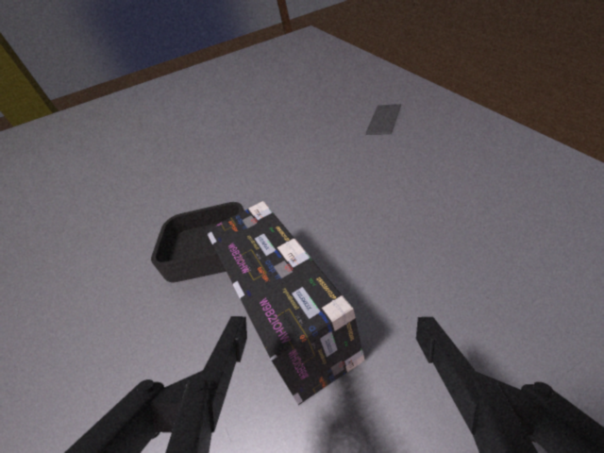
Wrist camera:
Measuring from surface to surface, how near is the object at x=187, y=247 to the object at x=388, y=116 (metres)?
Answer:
0.180 meters
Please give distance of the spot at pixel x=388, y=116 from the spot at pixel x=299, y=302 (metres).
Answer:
0.317 meters
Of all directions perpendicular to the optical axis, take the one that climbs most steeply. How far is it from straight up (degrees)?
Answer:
41°
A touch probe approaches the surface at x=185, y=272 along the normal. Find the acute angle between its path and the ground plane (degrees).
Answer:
0°
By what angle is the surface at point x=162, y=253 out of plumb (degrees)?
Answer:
0°
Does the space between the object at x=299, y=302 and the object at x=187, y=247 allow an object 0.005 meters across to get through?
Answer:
yes
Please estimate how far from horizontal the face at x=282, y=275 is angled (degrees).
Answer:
0°
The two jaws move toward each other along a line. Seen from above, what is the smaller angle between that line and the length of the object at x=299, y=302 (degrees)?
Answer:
61°
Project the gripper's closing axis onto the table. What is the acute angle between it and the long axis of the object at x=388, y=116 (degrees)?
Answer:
70°
